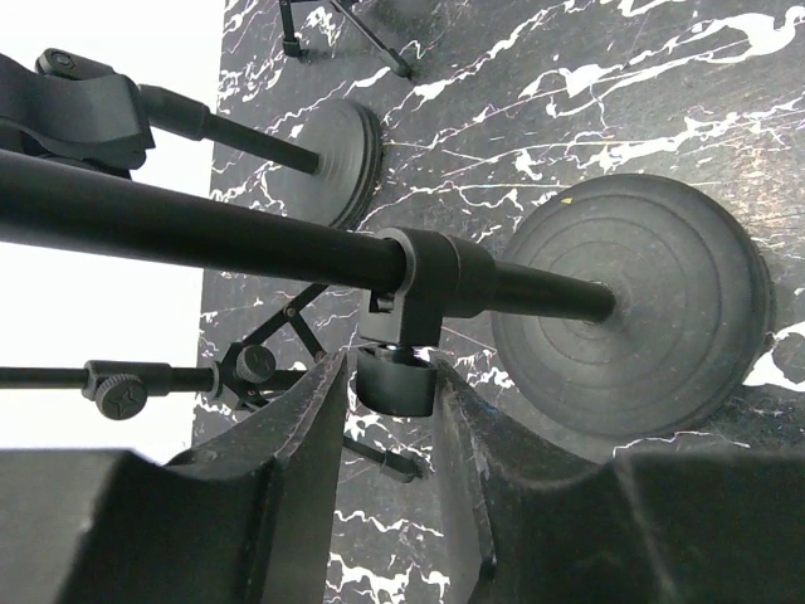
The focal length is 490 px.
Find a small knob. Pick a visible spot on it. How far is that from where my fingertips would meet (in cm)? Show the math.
Where the fingertips would meet: pixel (387, 366), depth ≈ 14.9 cm
Small knob: pixel (121, 395), depth ≈ 23.0 cm
Forward = object depth − fingertip depth = 23.0 − 14.9 = 8.1 cm
Right of the fingertips ≈ -12.6 cm
Down from the fingertips ≈ 2.4 cm
Straight-line distance = √(forward² + right² + down²) = √(8.1² + (-12.6)² + 2.4²) = 15.2 cm
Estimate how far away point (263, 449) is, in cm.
7.7
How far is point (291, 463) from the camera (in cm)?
6.9
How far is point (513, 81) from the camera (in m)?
0.28
